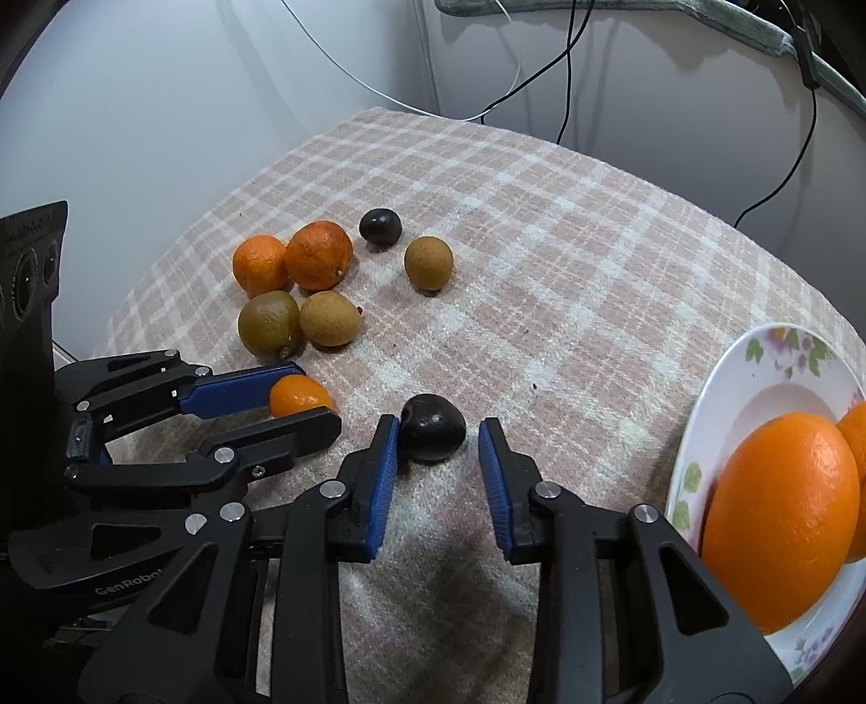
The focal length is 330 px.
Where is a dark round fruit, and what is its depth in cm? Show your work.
Location: (433, 427)
Edges: (400, 425), (466, 434)
Span in pixels = √((466 − 400)² + (434 − 425)²) = 67 px
True span ≈ 2.4 cm
Distance from the camera = focal length × true span ÷ span in pixels = 330 × 2.4 ÷ 67 = 11.8 cm
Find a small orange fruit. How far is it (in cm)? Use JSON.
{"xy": [301, 395], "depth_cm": 12.3}
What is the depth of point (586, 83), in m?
0.271
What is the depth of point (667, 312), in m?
0.140
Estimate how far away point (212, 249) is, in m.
0.228
